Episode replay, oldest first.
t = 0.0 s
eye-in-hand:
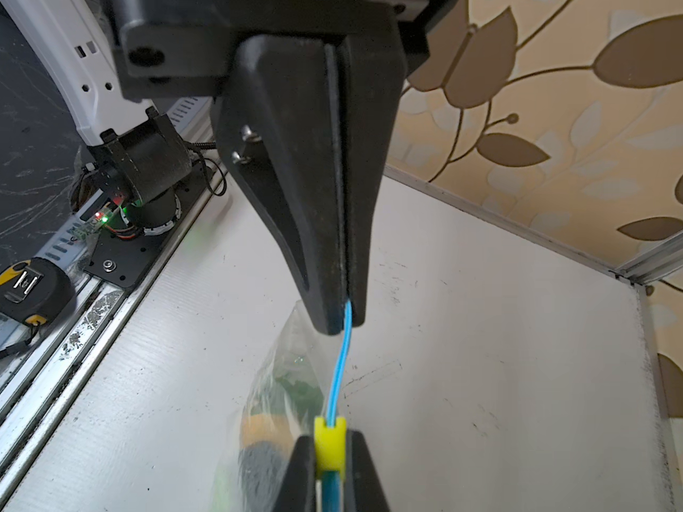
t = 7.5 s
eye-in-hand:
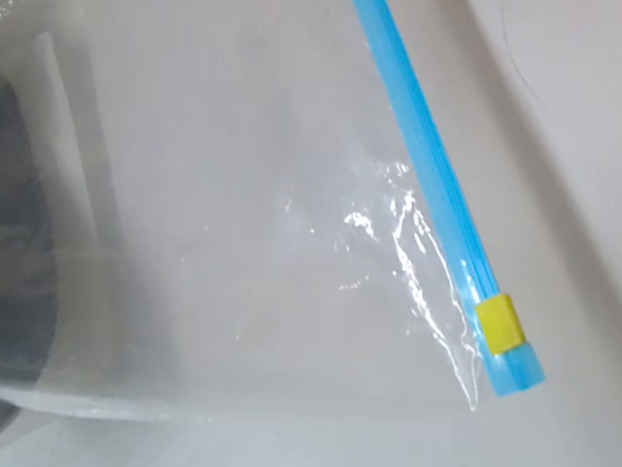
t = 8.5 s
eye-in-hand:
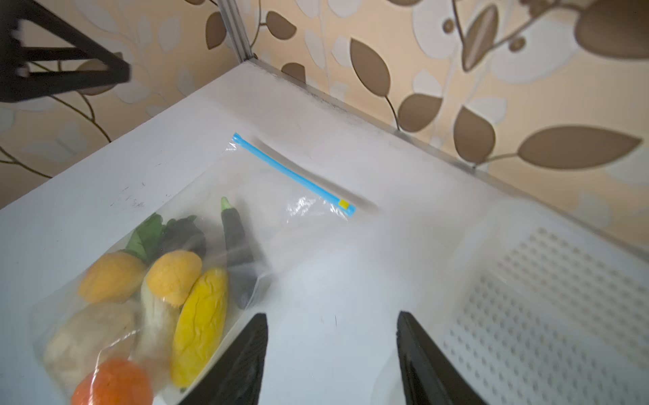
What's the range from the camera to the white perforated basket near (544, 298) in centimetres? 27.4 cm
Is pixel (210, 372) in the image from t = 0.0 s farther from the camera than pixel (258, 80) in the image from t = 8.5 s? no
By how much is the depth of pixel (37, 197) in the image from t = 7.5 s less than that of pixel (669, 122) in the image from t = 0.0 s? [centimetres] 23.8 cm
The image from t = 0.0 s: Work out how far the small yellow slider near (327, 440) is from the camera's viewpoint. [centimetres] 9.1 cm
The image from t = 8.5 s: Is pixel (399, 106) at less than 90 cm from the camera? yes
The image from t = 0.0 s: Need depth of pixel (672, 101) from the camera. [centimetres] 47.4 cm
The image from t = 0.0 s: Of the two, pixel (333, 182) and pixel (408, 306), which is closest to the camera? pixel (333, 182)
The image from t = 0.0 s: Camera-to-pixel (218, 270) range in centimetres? 46.0 cm
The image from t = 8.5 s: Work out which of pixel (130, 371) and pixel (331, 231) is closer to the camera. pixel (130, 371)
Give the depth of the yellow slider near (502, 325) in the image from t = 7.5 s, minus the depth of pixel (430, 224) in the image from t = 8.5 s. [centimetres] -17.5 cm
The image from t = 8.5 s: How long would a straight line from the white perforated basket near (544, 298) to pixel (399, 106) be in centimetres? 35.8 cm
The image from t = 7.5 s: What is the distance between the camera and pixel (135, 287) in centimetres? 24.9 cm
